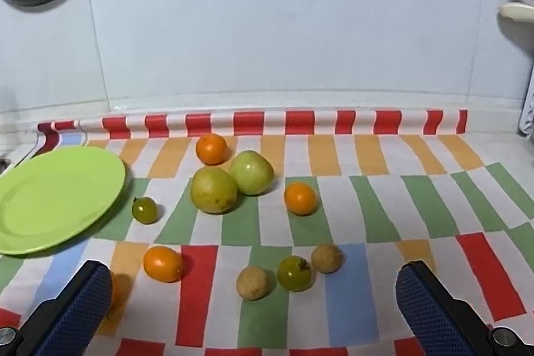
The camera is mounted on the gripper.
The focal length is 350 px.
The estimated width of the smaller round fruit located at (x=294, y=273) is 0.029 m.
Checking the green plate against the small tan fruit located at (x=254, y=283), the one with less depth is the small tan fruit.
The direct distance between the green plate located at (x=58, y=193) and the smaller round fruit located at (x=294, y=273) works out to 0.319 m.
